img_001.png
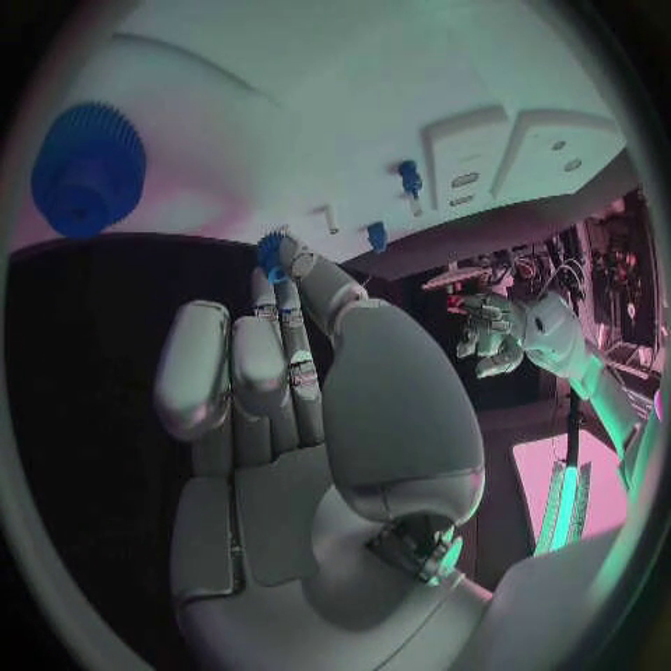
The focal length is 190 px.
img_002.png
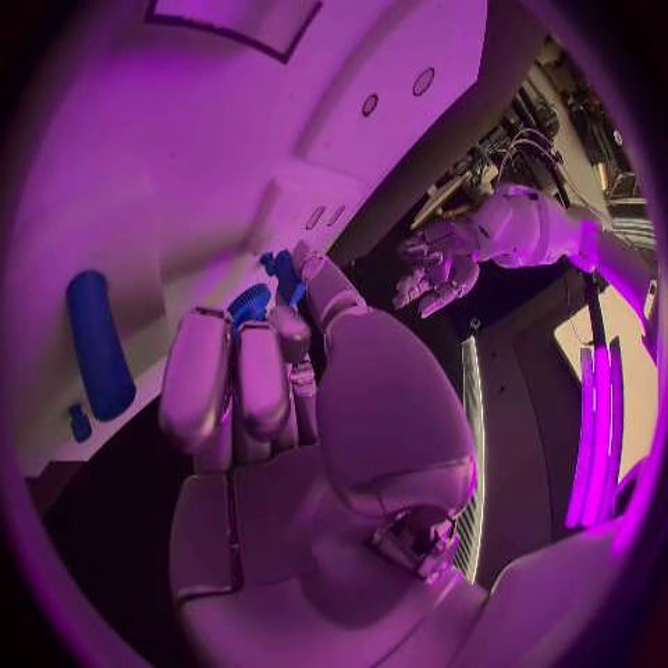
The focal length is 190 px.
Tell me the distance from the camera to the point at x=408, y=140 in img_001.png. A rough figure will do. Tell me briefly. I'd say 8 centimeters.
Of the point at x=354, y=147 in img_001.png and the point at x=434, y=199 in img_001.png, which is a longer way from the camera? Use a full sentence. The point at x=434, y=199 in img_001.png is the more distant one.
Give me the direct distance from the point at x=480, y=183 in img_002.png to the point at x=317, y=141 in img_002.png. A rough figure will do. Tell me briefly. That's roughly 158 centimeters.
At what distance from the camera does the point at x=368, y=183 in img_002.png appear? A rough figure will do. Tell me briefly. It's about 17 centimeters away.
